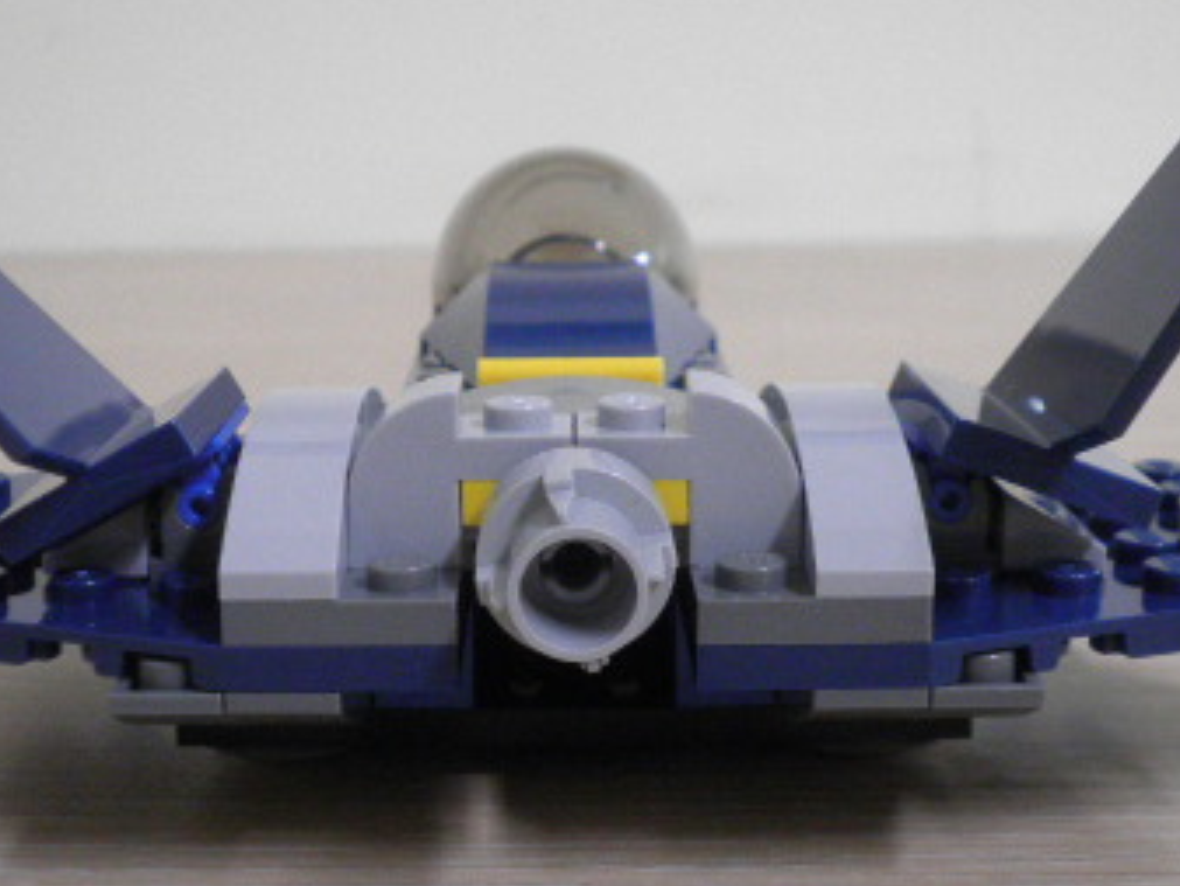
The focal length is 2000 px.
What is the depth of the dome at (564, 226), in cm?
24.5
